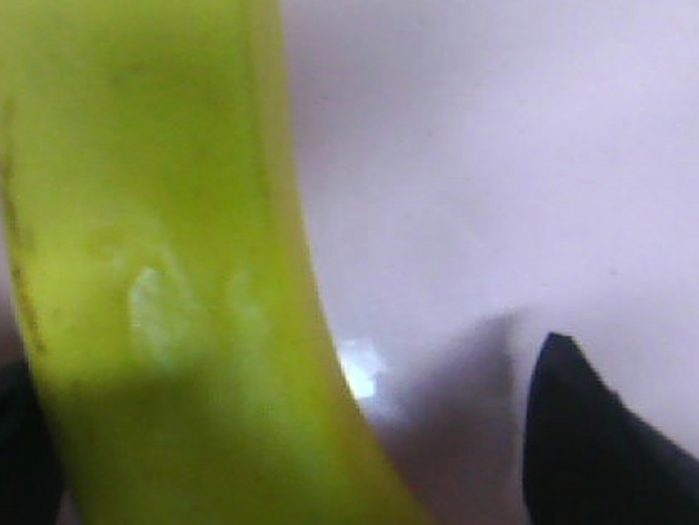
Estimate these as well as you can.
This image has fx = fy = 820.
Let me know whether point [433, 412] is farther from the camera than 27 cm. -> no
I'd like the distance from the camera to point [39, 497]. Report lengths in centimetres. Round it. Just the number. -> 10
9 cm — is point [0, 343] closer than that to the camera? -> no
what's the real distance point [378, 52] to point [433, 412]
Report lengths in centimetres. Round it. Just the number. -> 6
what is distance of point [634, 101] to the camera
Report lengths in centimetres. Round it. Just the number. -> 15
